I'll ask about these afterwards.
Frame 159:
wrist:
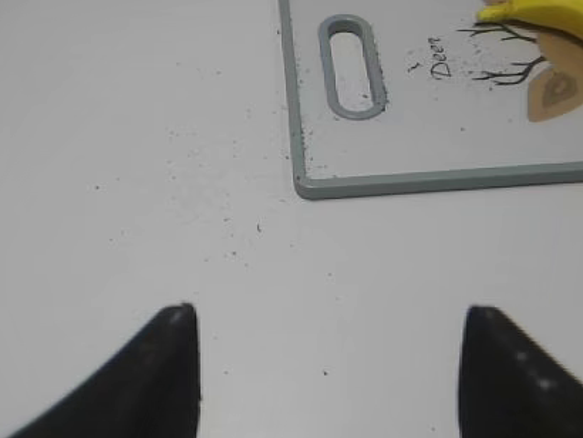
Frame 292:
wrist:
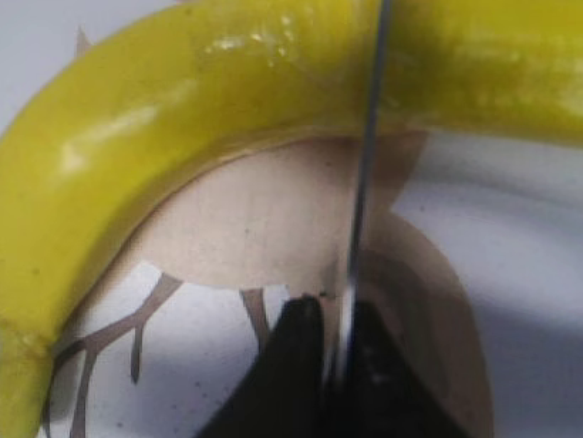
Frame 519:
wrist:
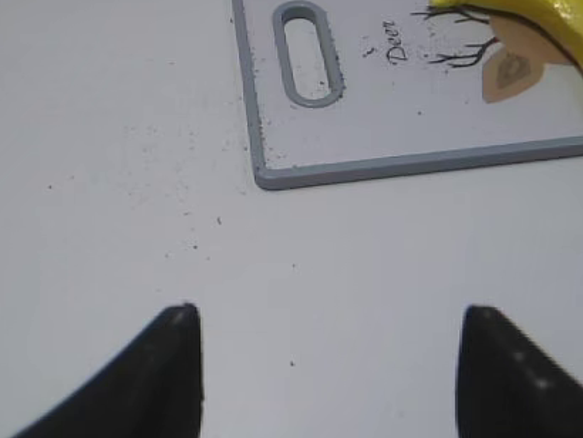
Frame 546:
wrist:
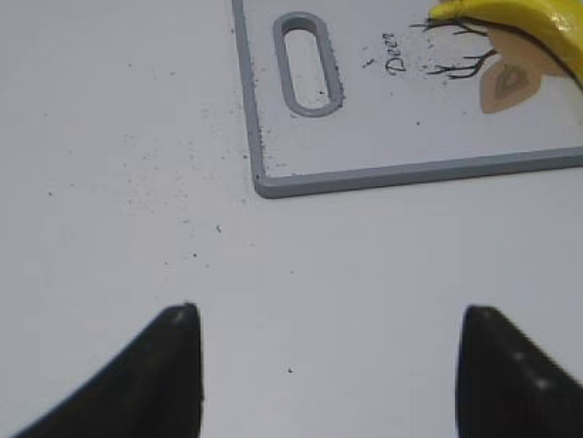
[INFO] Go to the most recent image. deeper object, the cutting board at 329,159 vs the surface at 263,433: cutting board at 329,159
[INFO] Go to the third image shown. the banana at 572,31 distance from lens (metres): 0.46
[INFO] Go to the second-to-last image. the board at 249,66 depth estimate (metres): 0.48
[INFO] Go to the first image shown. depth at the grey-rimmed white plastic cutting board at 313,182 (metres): 0.43
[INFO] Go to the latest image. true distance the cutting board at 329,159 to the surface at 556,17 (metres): 0.19
